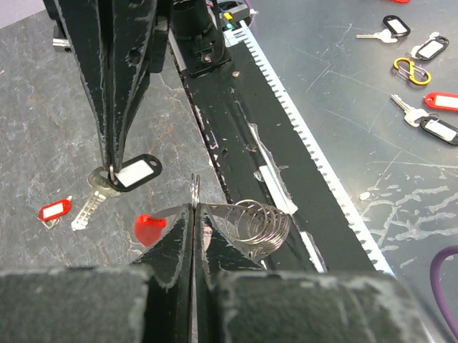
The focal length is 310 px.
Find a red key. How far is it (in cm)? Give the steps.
Location: (60, 207)
Endpoints: (39, 216), (71, 204)
Span in the image = sqrt((71 - 39)^2 + (216 - 204)^2) = 34 px
Real span: about 4.9 cm
Depth = focal length * real span / span in the image = 310 * 4.9 / 34 = 44.7 cm
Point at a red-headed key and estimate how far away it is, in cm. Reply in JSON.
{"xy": [447, 101], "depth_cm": 36.7}
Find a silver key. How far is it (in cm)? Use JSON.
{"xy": [104, 189], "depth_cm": 21.6}
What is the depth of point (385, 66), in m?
0.414
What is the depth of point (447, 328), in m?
0.281
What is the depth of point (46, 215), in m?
0.430
